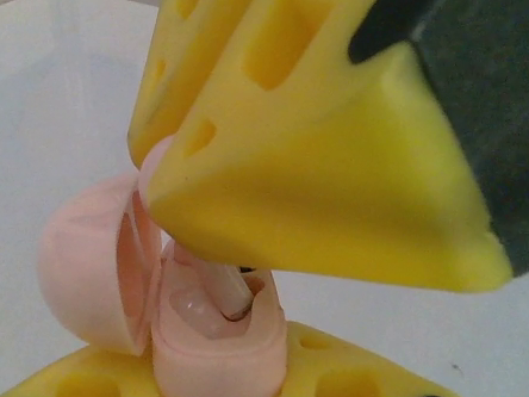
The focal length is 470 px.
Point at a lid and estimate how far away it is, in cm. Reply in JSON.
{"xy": [99, 266], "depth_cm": 6.4}
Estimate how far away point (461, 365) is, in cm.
24.0
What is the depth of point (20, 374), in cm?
22.0
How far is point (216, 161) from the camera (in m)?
0.048
